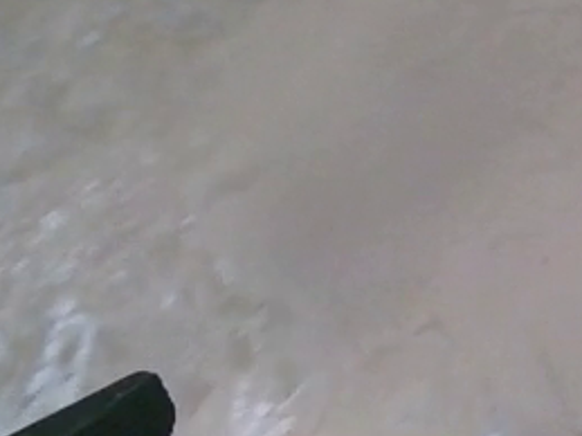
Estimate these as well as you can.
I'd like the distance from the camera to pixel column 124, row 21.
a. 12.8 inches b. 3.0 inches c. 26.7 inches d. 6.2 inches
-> a. 12.8 inches
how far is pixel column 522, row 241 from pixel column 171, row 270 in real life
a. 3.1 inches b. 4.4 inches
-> b. 4.4 inches
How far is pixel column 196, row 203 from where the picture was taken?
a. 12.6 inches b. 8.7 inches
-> a. 12.6 inches
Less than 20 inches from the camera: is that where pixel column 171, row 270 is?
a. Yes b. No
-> a. Yes
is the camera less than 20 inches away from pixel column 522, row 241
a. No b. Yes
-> b. Yes
